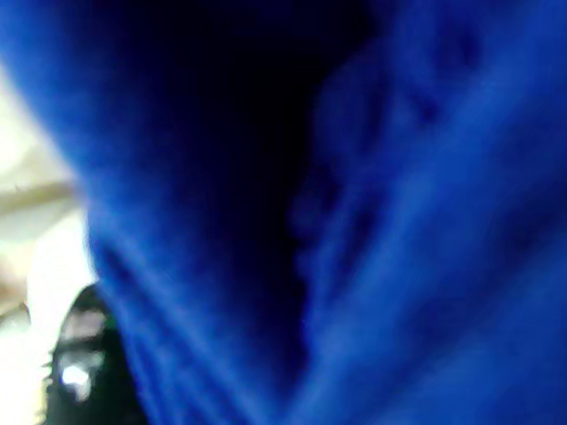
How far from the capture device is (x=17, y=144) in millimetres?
160

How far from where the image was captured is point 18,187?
0.180m

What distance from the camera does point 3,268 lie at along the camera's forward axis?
0.765ft

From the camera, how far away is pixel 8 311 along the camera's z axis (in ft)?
0.931
